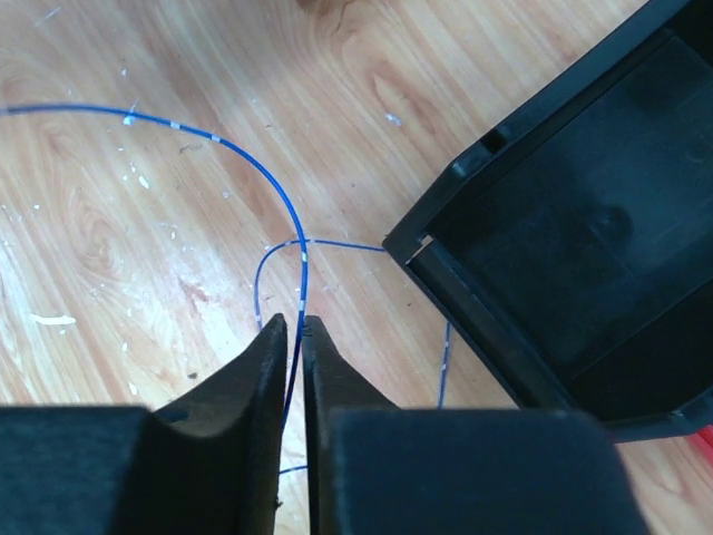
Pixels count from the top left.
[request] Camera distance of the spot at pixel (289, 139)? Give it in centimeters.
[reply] The spot at pixel (289, 139) is at a depth of 26.7 centimetres.
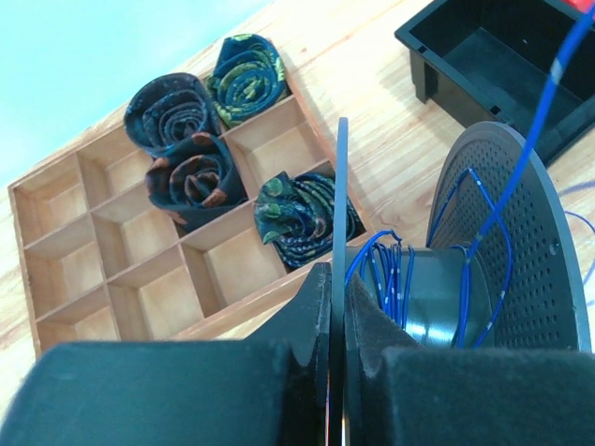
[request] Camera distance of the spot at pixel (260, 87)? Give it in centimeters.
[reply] The spot at pixel (260, 87) is at a depth of 44.5 centimetres.
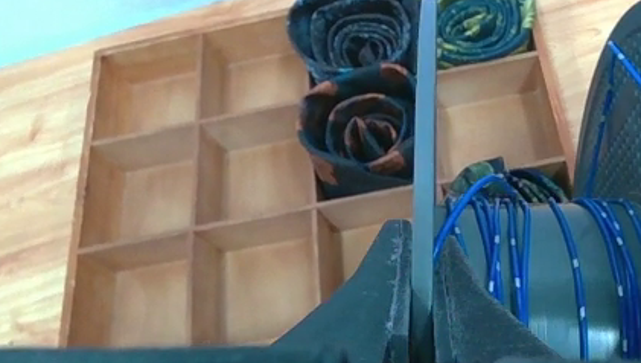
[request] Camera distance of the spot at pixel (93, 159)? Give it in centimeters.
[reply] The spot at pixel (93, 159) is at a depth of 51.7 centimetres.
